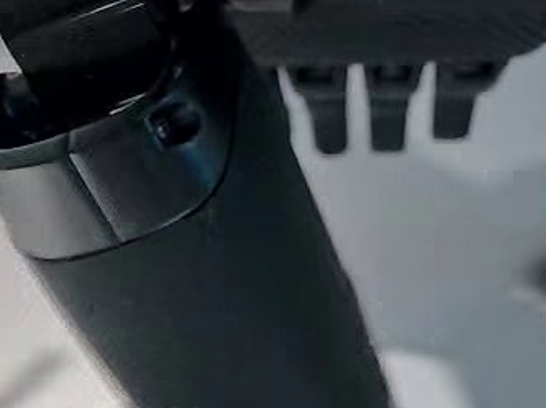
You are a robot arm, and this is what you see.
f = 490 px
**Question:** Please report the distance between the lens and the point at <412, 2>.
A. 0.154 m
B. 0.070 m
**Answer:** B.

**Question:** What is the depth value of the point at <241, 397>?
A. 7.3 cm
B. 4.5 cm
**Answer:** A.

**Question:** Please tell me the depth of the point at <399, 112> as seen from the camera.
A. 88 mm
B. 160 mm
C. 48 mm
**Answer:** B.

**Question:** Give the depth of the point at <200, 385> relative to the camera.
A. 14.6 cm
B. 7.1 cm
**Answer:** B.

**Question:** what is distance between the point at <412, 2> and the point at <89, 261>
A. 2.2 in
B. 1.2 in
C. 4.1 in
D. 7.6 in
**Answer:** A.

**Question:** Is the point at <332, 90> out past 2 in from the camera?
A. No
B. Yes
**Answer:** B.

